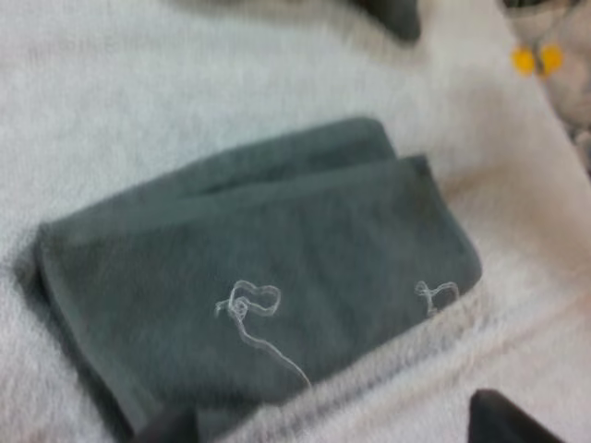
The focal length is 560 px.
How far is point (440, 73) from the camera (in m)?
0.543
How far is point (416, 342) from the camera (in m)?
0.376
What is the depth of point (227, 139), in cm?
36.3
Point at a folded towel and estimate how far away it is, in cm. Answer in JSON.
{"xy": [259, 268], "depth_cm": 32.3}
